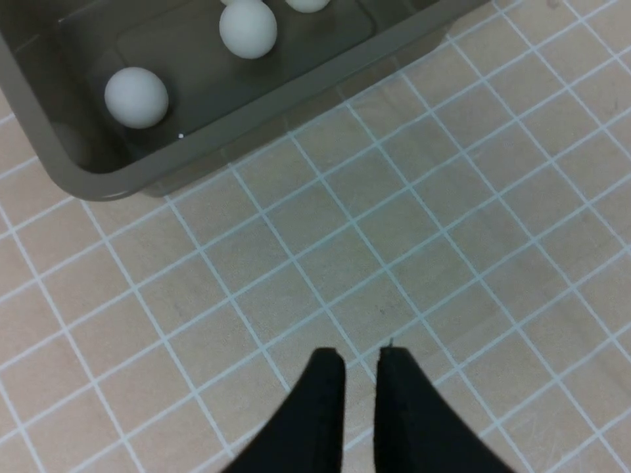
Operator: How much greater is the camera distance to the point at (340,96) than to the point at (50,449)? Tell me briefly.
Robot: My estimate is 6.9 centimetres.
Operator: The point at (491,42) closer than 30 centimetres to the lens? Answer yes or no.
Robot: no
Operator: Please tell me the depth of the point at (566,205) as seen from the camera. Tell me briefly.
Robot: About 40.5 centimetres from the camera.
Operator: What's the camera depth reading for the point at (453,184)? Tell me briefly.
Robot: Maybe 41.2 centimetres.
